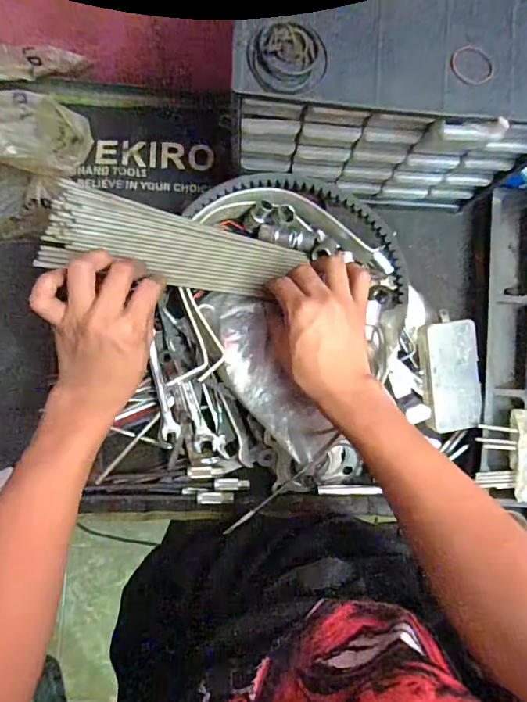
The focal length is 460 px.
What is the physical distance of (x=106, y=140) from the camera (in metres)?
0.554

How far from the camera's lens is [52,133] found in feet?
1.606

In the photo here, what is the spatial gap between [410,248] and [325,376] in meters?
0.262

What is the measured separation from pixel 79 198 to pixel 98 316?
0.123 meters

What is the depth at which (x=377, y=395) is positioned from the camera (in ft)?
1.325

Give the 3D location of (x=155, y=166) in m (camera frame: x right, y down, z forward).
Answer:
(-0.132, -0.225, 0.559)

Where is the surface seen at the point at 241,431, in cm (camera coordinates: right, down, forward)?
(-2.6, 9.3, 53.5)

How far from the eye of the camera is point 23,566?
32.5cm

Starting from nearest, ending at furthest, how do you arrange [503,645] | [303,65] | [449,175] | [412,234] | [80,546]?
[503,645], [303,65], [449,175], [412,234], [80,546]

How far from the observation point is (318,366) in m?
0.405

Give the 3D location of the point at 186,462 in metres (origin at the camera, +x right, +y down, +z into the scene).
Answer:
(-0.090, 0.130, 0.534)

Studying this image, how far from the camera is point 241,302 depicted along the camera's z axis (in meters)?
0.488

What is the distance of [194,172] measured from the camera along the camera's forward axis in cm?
56.2

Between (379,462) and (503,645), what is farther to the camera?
(379,462)

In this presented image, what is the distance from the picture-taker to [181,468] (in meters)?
0.535

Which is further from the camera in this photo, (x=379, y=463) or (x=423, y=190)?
(x=423, y=190)

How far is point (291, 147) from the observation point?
456 mm

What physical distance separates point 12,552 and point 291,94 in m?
0.407

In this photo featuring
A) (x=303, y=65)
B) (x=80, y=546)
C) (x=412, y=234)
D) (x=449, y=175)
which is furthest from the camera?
(x=80, y=546)

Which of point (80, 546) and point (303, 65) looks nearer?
point (303, 65)

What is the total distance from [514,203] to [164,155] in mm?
437

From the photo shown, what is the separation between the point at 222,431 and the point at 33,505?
227 millimetres

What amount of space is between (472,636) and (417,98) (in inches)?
16.03
